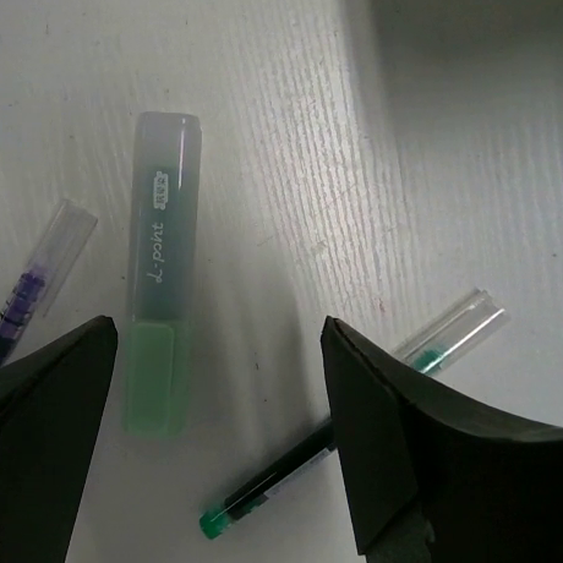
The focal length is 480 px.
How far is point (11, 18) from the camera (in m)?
0.17
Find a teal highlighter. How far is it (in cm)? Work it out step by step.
Position in the image: (162, 269)
Opposite edges: (148, 434), (169, 113)
Apparent size = sqrt((169 - 148)**2 + (434 - 113)**2) = 322 px
Actual size ~ 12.1 cm
Distance = focal length * actual size / apparent size = 480 * 12.1 / 322 = 18.0 cm
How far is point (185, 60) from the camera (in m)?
0.17
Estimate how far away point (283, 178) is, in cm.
17.7
